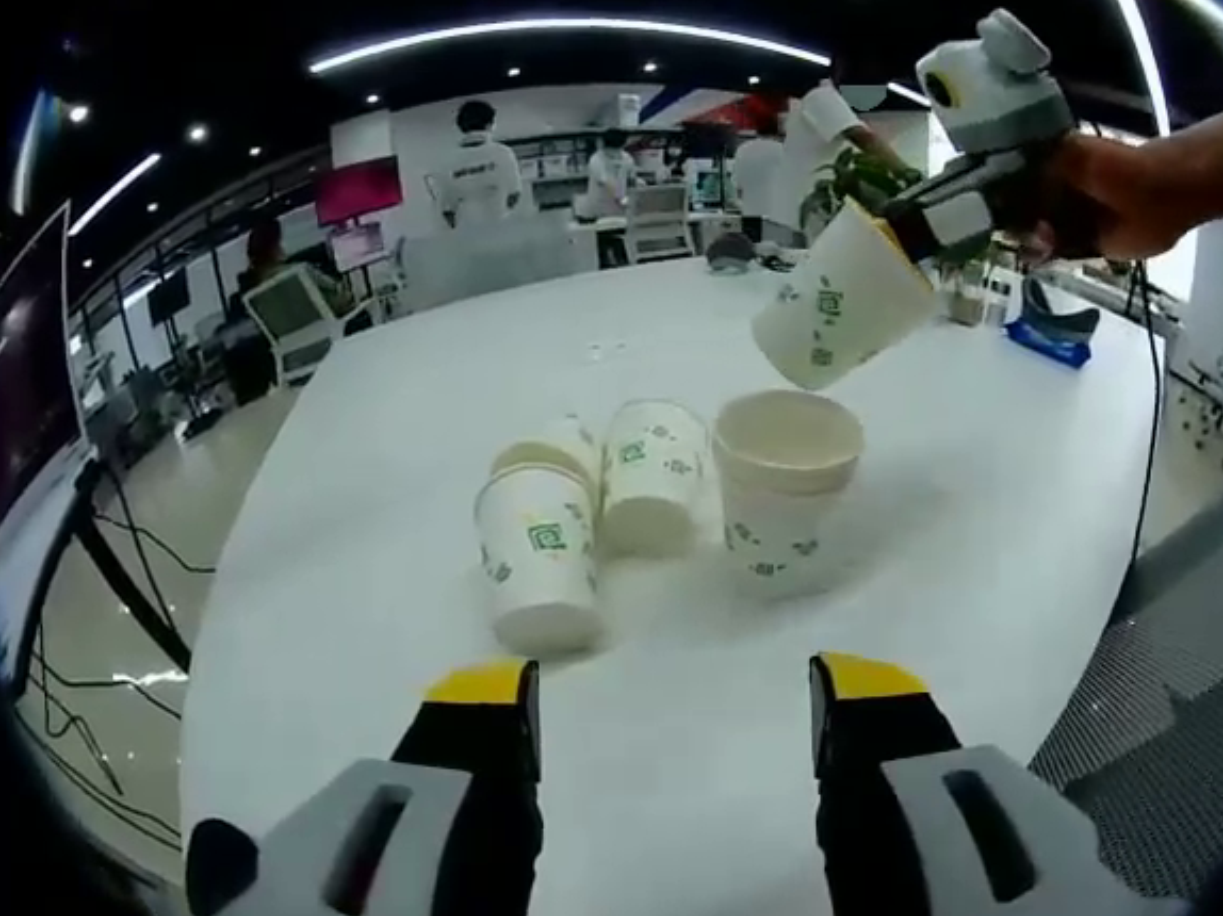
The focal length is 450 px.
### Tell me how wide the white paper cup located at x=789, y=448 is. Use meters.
0.055 meters

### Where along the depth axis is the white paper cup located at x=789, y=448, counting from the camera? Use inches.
8.5 inches

